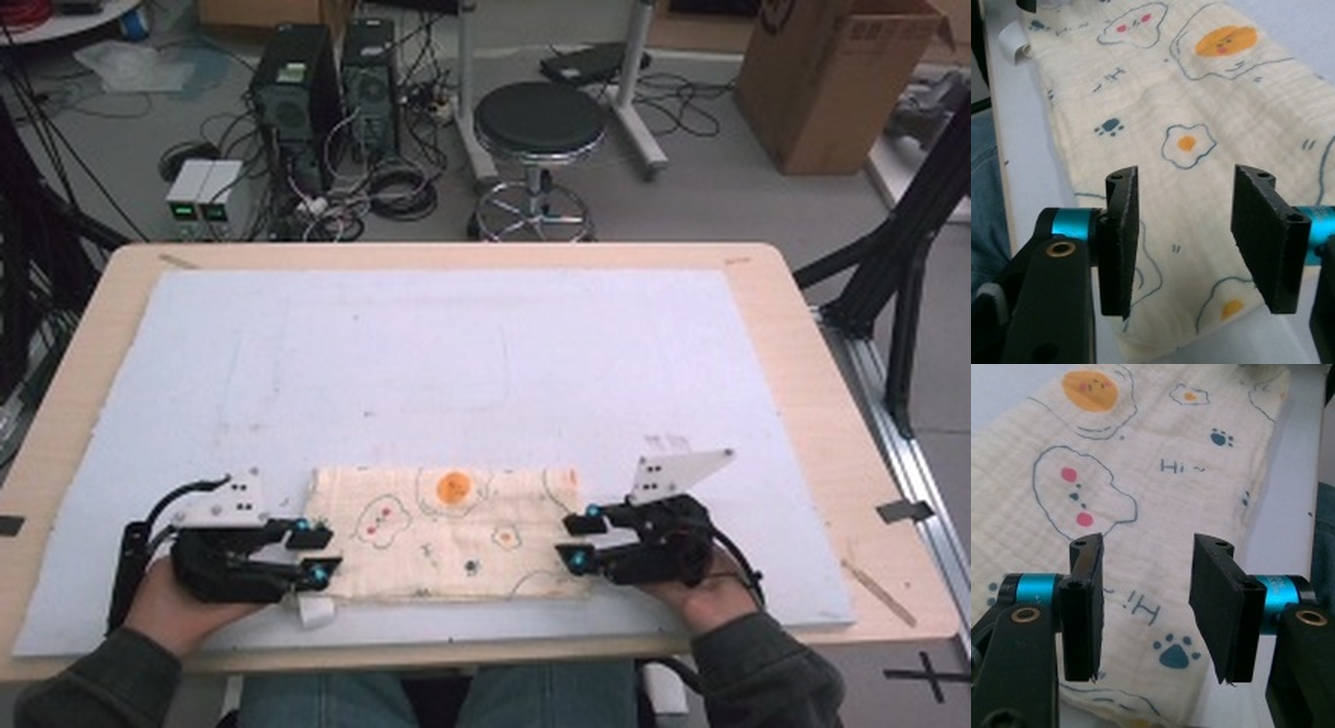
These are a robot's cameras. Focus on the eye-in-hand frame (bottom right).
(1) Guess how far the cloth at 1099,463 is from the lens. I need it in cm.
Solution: 17.5 centimeters.
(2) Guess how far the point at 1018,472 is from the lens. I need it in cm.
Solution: 14.8 centimeters.
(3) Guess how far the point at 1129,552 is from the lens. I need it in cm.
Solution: 15.6 centimeters.
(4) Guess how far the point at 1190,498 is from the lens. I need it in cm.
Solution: 18.6 centimeters.
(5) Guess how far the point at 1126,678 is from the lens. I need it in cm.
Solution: 12.3 centimeters.
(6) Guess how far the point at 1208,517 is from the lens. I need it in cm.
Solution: 18.1 centimeters.
